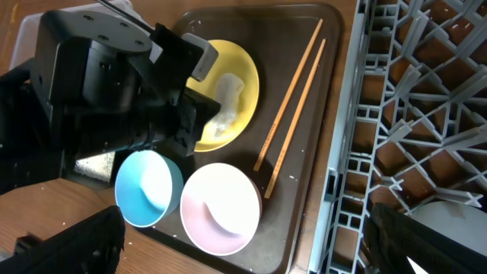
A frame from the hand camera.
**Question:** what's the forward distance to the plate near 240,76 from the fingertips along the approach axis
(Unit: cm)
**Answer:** Roughly 32.4 cm.

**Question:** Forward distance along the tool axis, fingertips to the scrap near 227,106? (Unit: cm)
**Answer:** 29.7 cm forward.

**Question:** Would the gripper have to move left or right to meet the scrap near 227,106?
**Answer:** From what I can see, left.

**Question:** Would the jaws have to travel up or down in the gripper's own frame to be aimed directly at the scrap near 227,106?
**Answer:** You'd move down.

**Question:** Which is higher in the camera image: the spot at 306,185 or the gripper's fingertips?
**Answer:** The spot at 306,185 is higher in the camera image.

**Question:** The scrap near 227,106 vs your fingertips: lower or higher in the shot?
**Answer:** In the shot, the scrap near 227,106 appears higher than the fingertips.

